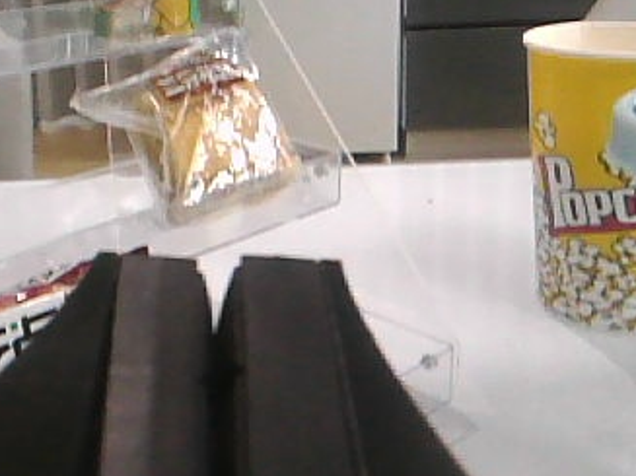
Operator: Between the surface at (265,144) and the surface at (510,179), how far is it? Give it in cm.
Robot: It's about 43.8 centimeters.
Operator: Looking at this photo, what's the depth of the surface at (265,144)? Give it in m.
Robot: It's about 0.529 meters away.
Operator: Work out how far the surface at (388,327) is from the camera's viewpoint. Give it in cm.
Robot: Around 63.4 centimeters.
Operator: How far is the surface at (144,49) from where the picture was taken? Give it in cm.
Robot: Roughly 51.7 centimeters from the viewpoint.
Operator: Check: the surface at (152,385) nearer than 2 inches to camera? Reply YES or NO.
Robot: NO
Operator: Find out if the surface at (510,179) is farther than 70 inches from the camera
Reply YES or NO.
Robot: NO
